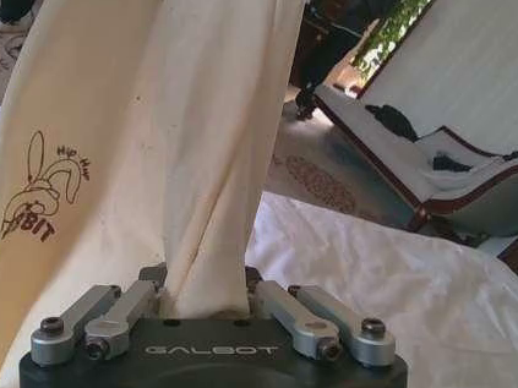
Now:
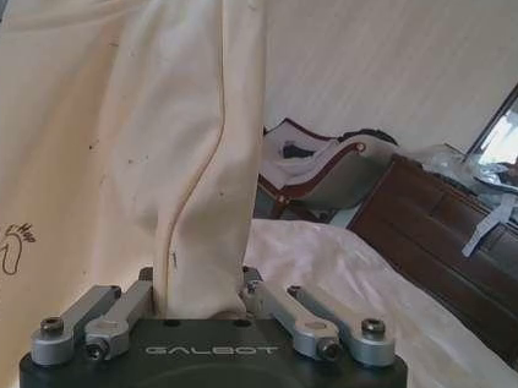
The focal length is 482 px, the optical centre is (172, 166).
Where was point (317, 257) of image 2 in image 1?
[455, 281]
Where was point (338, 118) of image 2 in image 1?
[509, 133]
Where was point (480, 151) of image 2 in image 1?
out of view
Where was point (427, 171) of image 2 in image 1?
out of view
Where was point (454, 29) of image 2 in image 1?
out of view
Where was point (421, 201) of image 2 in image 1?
out of view
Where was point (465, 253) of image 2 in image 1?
out of view
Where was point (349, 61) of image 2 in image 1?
out of view
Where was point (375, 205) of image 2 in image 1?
out of view
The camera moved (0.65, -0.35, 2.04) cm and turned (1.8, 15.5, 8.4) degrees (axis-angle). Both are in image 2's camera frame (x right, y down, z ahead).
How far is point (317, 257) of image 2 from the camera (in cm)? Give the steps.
Same point in image 1: (455, 281)
Lens distortion: small
Corrected for the turn = (455, 281) rotated by (-1.8, -15.5, -8.4) degrees = (315, 254)
Disparity in y = 254 - 257 = -3 px, too small to triangulate
Depth ≈ 137.3 cm
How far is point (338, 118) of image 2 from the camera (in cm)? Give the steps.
Same point in image 1: (509, 133)
Lens distortion: too large to triangulate
Depth ≈ 393.2 cm
